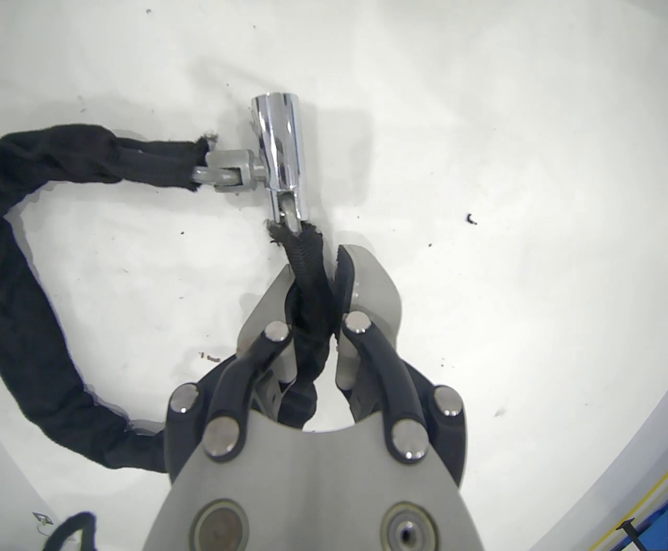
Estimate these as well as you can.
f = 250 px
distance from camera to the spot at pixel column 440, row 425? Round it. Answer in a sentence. The camera is separated from the spot at pixel column 440, row 425 by 0.06 metres.
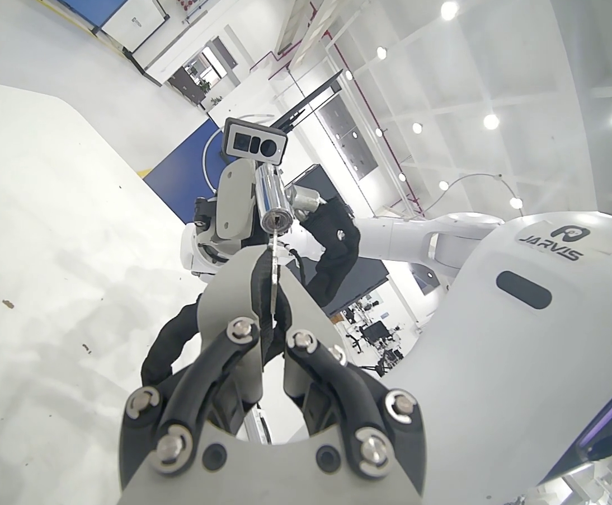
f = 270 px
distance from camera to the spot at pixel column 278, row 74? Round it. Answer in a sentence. The camera is separated from the spot at pixel column 278, row 74 by 6.04 metres.
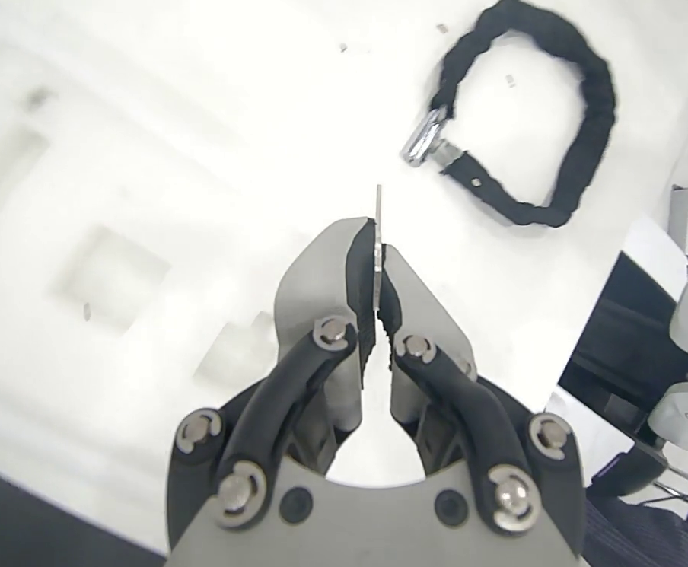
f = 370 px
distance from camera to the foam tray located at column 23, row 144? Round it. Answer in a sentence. The camera is separated from the foam tray located at column 23, row 144 by 0.20 metres.
